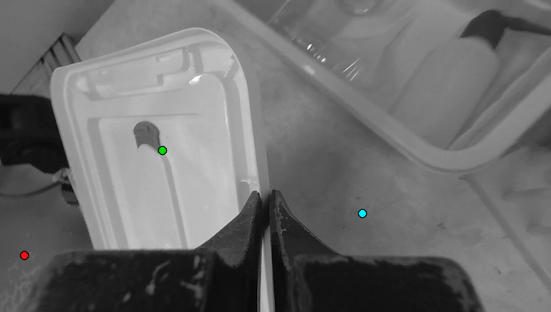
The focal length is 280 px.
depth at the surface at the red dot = 48.3 cm
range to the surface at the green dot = 19.7 cm
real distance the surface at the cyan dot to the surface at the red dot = 57.0 cm
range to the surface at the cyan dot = 31.1 cm
